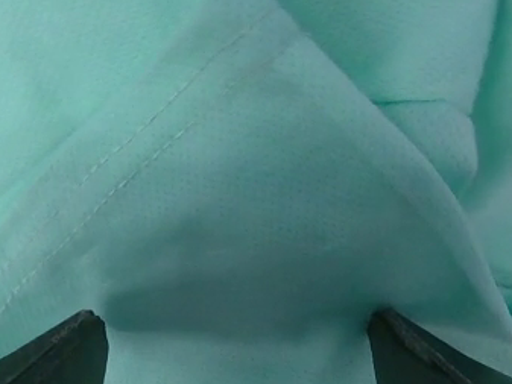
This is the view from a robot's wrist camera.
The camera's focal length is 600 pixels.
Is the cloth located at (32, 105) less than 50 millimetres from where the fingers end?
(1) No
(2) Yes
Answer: (1) No
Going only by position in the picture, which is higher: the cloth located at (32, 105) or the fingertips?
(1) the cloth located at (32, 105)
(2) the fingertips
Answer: (1) the cloth located at (32, 105)
